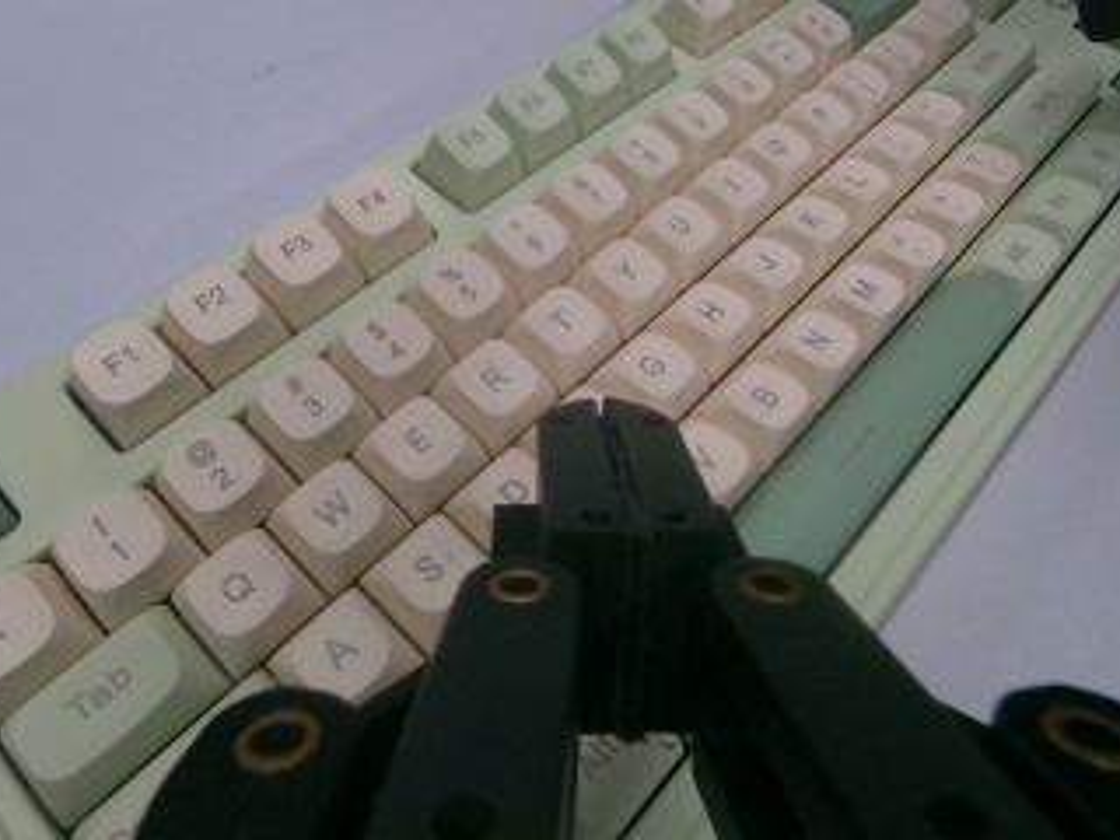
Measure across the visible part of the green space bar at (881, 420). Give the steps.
Physical size ≈ 1.7 cm
Edge pixels: (847, 390), (918, 453)
Size in the image = √((918 − 847)² + (453 − 390)²) = 95 px
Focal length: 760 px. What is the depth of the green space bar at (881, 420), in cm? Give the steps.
Distance from the camera = focal length × physical size / size in the image = 760 × 1.7 / 95 = 13.6 cm
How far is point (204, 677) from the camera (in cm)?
11.4
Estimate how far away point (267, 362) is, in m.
0.145
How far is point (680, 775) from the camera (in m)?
0.108
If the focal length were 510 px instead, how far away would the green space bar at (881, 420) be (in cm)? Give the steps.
Distance from the camera = focal length × physical size / size in the image = 510 × 1.7 / 95 = 9.1 cm
